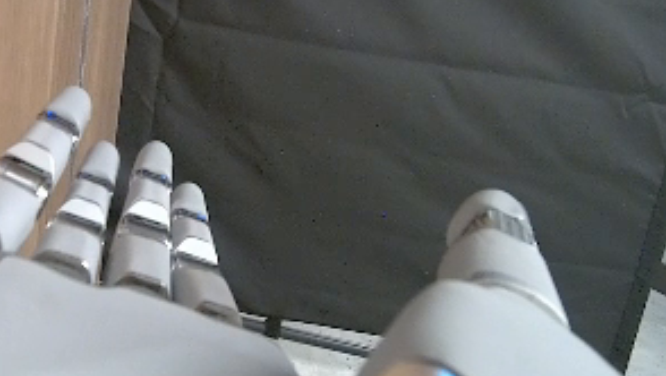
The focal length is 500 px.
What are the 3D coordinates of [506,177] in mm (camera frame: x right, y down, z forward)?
(231, -16, 807)

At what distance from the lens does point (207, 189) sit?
68.0cm

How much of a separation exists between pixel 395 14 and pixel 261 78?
192mm

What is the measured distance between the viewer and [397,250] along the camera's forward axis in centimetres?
78.5

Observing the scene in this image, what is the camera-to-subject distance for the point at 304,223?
28.88 inches

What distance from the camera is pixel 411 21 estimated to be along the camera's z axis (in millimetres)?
709

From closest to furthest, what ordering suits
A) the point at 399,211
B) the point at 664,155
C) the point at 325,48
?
1. the point at 325,48
2. the point at 399,211
3. the point at 664,155

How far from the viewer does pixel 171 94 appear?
0.630 meters

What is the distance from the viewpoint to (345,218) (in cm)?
74.9

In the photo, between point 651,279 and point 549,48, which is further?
point 651,279

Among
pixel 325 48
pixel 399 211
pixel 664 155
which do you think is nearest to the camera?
pixel 325 48

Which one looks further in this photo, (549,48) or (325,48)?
(549,48)

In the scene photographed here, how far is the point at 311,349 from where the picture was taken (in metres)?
0.796

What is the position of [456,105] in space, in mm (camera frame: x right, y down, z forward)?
(157, -107, 757)

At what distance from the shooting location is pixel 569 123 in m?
0.818

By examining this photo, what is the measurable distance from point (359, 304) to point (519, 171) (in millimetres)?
288

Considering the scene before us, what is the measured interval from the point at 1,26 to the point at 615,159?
33.42 inches

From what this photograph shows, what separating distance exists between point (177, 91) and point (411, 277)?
1.396 feet

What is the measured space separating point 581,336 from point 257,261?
0.524m

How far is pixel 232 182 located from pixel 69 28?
39.4 centimetres

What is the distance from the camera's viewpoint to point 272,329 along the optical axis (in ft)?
2.503

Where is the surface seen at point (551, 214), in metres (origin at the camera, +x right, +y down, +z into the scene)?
(0.300, 0.032, 0.844)

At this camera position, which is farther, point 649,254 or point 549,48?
point 649,254
